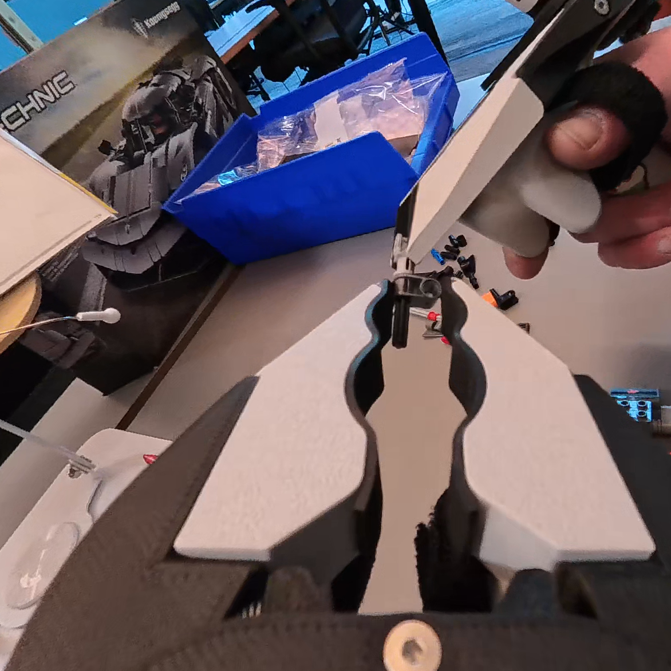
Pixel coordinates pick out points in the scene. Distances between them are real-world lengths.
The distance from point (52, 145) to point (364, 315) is 47.3 cm.
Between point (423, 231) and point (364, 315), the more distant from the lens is point (423, 231).
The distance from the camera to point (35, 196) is 36.5 cm.
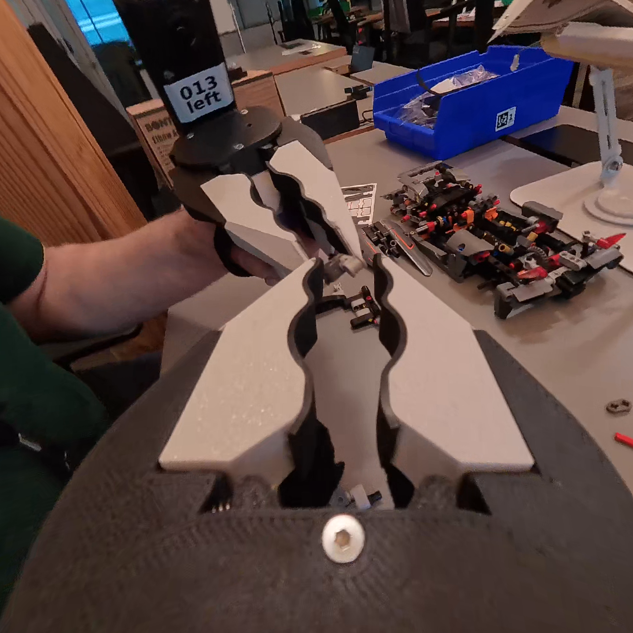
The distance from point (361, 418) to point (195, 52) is 26.6 cm.
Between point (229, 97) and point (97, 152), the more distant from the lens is point (97, 152).
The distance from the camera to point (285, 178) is 20.3 cm.
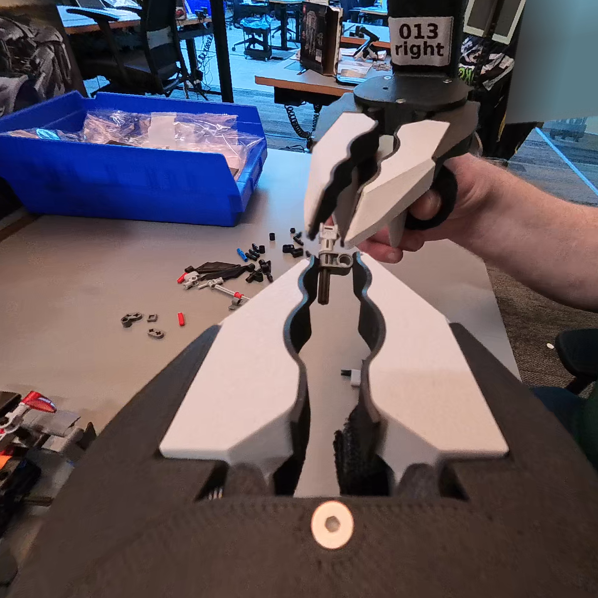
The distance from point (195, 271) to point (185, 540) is 35.9 cm.
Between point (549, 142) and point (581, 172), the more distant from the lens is point (549, 142).
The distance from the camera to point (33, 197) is 45.7 cm.
